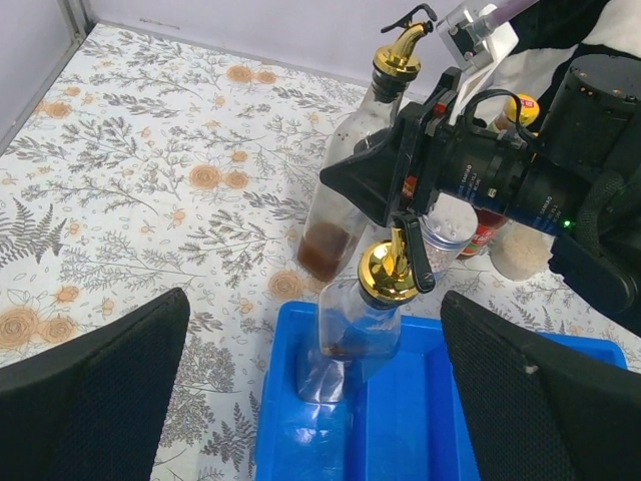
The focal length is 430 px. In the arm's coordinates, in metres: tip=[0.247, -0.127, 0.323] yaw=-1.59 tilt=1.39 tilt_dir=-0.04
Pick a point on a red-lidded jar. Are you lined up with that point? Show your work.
Red-lidded jar: pixel (487, 227)
Where the gripper would land if lowered straight down: (276, 408)
Offset right in the image ≈ 0.226 m
Offset up in the image ≈ 0.200 m
Image right, in the arm's axes = (cos(yaw), sin(yaw)) = (cos(-1.59), sin(-1.59)) = (-0.019, -1.000)
Image up, in the arm's axes = (-sin(yaw), cos(yaw)) = (1.000, -0.019)
Move = offset right × image right + offset up × image up = 0.226 × (-0.019, -1.000) + 0.200 × (1.000, -0.019) = (0.196, -0.230) m
Target = tip + move = (0.247, -0.127) + (0.196, -0.230) = (0.443, -0.357) m
Distance to move = √(0.196² + (-0.230)²) = 0.302 m
Lined up (within 0.02 m)? 0.302 ≥ 0.02, so no
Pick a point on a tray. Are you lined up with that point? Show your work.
Tray: pixel (390, 435)
Where the gripper would land if lowered straight down: (276, 408)
Offset right in the image ≈ 0.119 m
Offset up in the image ≈ -0.011 m
Image right, in the arm's axes = (cos(yaw), sin(yaw)) = (cos(-1.59), sin(-1.59)) = (-0.019, -1.000)
Image up, in the arm's axes = (-sin(yaw), cos(yaw)) = (1.000, -0.019)
Move = offset right × image right + offset up × image up = 0.119 × (-0.019, -1.000) + (-0.011) × (1.000, -0.019) = (-0.013, -0.119) m
Target = tip + move = (0.247, -0.127) + (-0.013, -0.119) = (0.234, -0.246) m
Distance to move = √((-0.013)² + (-0.119)²) = 0.120 m
Lined up (within 0.02 m)? 0.120 ≥ 0.02, so no
